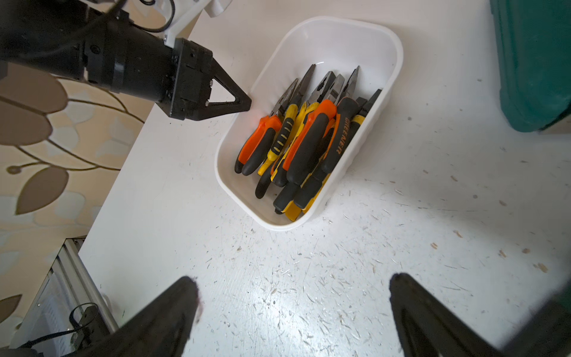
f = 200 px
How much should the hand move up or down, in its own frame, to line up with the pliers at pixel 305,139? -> 0.022 m up.
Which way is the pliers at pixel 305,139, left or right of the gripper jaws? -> Right.
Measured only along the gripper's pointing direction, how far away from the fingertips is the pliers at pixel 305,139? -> 0.150 m.
